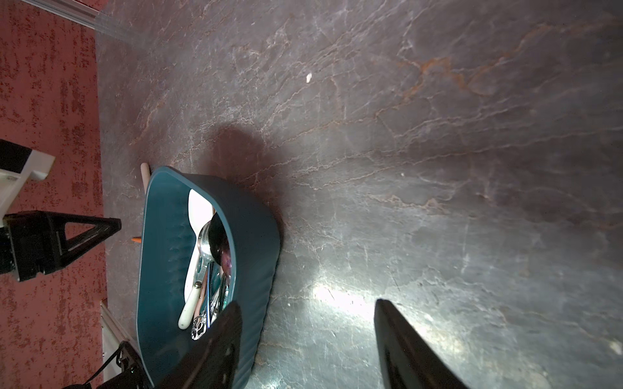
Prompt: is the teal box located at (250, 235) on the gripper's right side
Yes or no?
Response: No

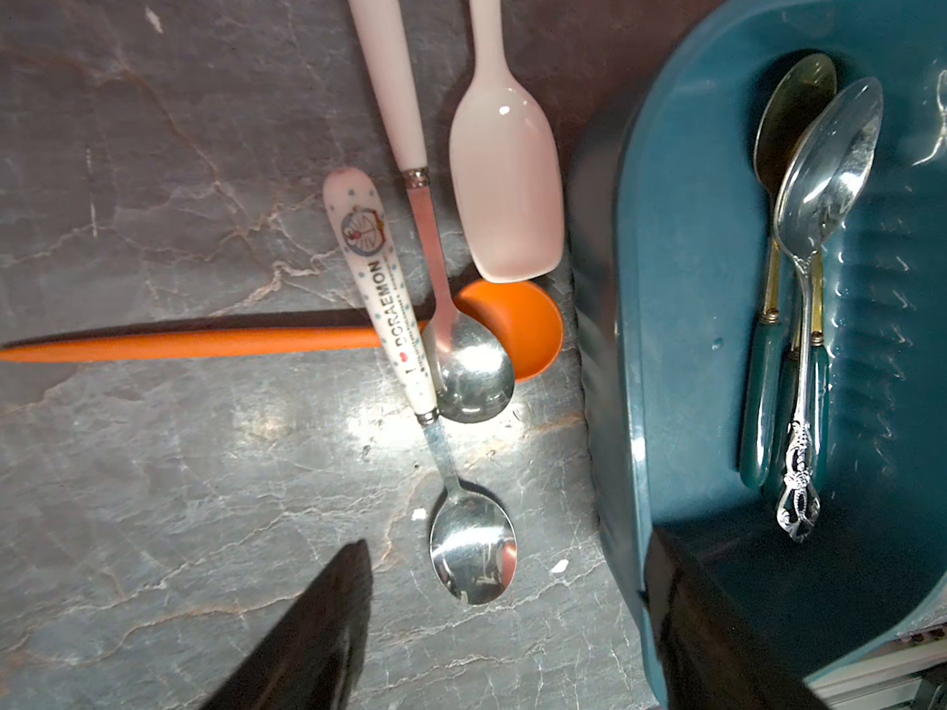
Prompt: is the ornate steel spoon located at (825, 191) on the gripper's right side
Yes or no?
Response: Yes

